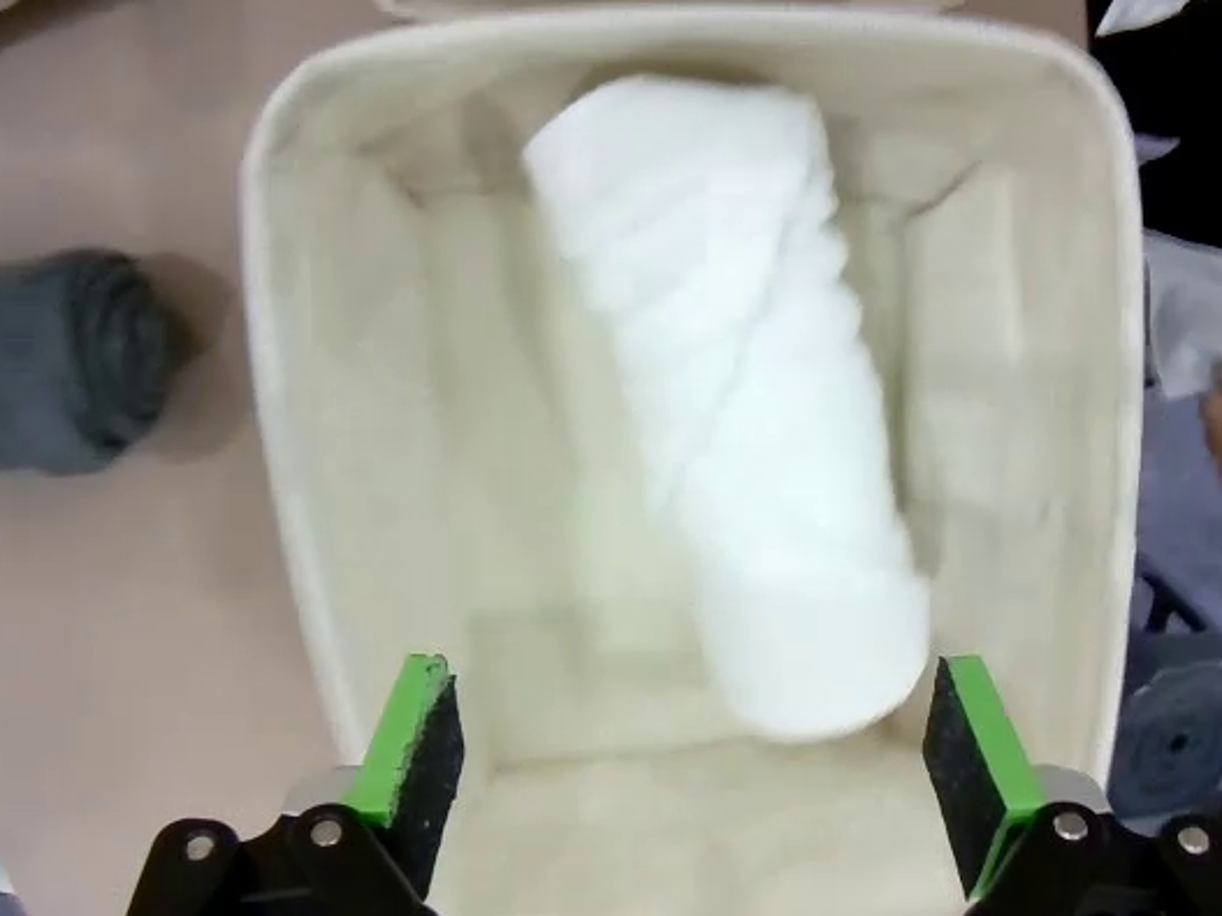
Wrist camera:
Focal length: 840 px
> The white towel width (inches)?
approx. 3.0 inches
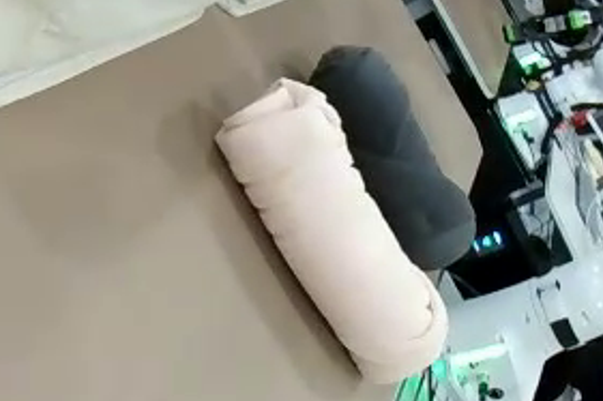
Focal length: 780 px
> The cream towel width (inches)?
approx. 2.8 inches
